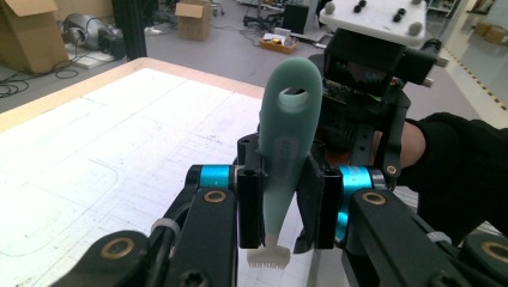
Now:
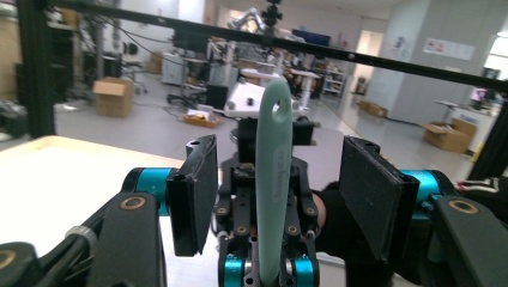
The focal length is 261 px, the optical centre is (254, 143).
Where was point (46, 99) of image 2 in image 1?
[137, 23]
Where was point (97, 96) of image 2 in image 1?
[179, 18]
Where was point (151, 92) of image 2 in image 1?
[228, 14]
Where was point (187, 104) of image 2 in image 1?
[263, 27]
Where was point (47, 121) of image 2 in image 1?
[139, 44]
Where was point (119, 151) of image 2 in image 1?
[200, 74]
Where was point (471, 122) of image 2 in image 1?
out of view
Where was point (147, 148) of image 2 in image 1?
[224, 73]
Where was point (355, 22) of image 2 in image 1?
out of view
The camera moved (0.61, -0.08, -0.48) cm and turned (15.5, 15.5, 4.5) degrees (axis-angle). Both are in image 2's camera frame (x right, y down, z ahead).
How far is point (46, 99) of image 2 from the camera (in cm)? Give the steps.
In image 1: (137, 23)
Lens distortion: small
Without the rotation = (137, 23) rotated by (-15.5, -15.5, -4.5) degrees = (46, 101)
Disparity in y = 101 - 99 = 2 px, too small to triangulate
Depth ≈ 119.6 cm
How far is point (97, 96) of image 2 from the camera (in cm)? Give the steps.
In image 1: (179, 18)
Lens distortion: small
Without the rotation = (179, 18) rotated by (-15.5, -15.5, -4.5) degrees = (97, 96)
Disparity in x = 97 - 97 = 0 px, too small to triangulate
Depth ≈ 260.1 cm
